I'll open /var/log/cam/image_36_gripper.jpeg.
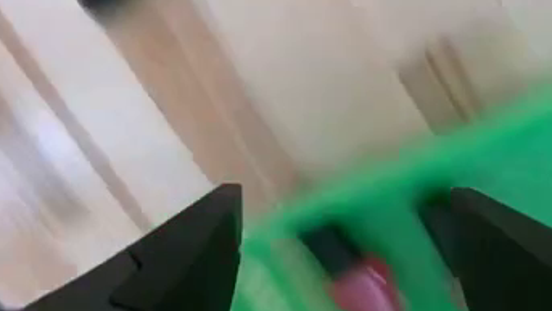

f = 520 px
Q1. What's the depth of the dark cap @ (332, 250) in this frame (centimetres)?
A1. 21.2 cm

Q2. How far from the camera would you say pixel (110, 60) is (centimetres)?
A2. 21.7 cm

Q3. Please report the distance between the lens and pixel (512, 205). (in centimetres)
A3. 19.8 cm

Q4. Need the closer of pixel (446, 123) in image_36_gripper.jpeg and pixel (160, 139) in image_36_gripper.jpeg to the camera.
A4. pixel (446, 123) in image_36_gripper.jpeg

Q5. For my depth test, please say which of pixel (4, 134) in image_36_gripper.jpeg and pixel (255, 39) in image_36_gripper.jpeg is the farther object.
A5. pixel (4, 134) in image_36_gripper.jpeg

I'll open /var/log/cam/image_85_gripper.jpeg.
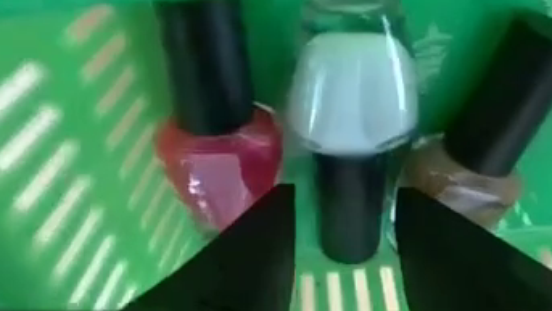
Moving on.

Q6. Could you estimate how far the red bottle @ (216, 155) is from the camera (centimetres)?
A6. 10.7 cm

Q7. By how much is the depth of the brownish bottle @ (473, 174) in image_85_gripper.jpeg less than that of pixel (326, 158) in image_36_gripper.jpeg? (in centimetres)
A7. 10.0 cm

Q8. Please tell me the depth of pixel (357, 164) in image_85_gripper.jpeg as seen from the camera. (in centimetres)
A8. 10.6 cm

